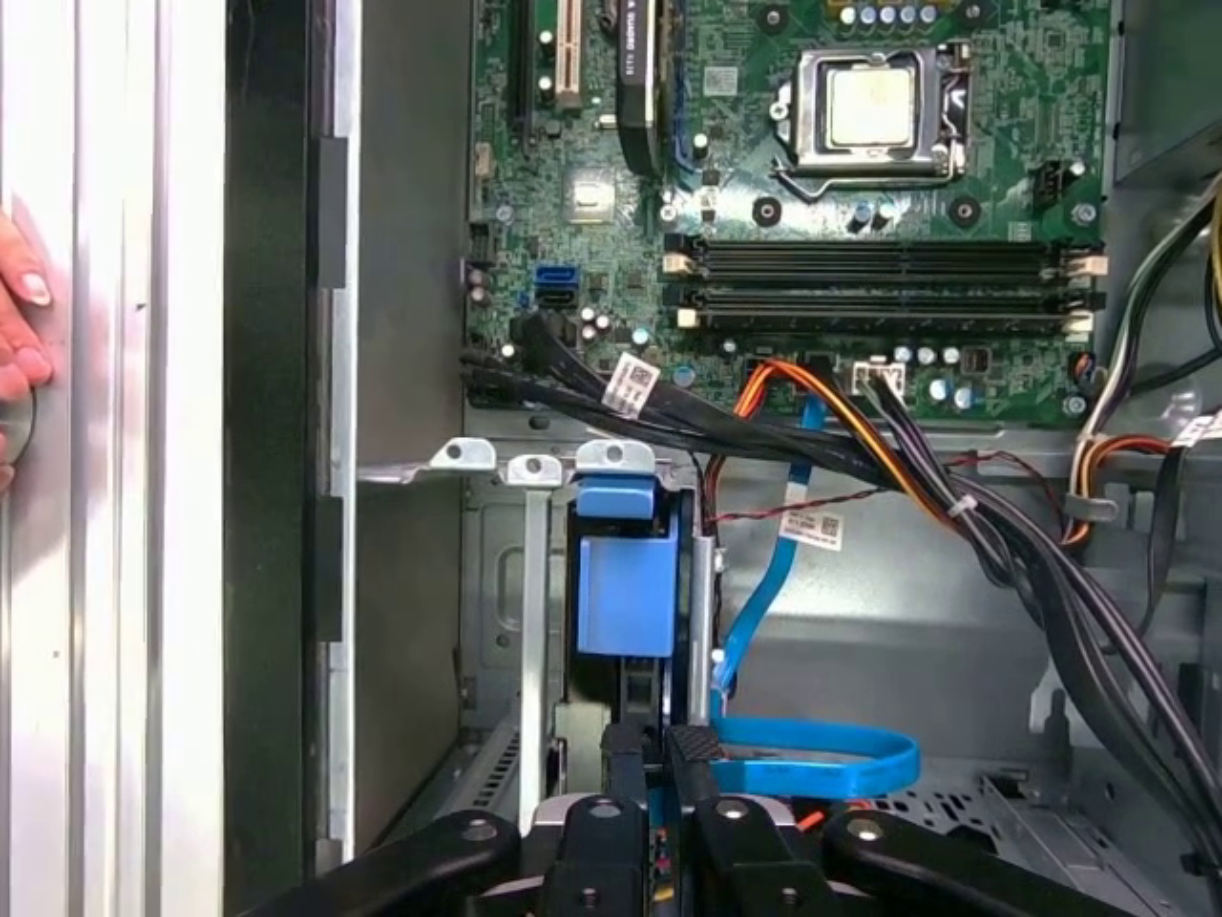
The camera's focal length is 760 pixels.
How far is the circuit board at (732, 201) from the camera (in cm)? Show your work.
Physical size ≈ 24.6 cm
Edge pixels: (470, 193), (1100, 214)
Size in pixels = √((1100 − 470)² + (214 − 193)²) = 630 px
Distance = focal length × physical size / size in pixels = 760 × 24.6 / 630 = 29.7 cm
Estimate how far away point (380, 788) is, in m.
0.233
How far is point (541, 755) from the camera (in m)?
0.178
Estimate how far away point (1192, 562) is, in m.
0.231
